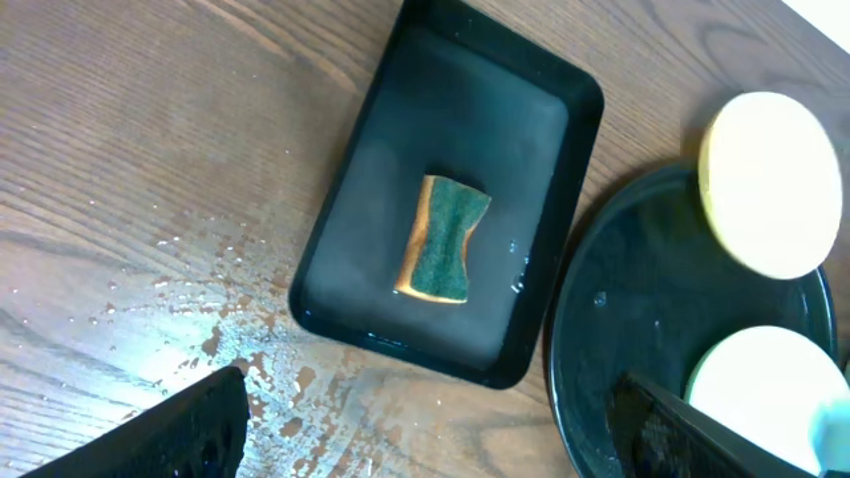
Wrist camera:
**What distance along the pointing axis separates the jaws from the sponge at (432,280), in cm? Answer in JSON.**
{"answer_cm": 20.2}

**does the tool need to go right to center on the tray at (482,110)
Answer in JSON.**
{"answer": true}

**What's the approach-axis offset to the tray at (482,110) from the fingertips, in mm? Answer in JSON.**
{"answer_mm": 312}

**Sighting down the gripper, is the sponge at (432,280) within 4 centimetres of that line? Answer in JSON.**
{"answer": false}

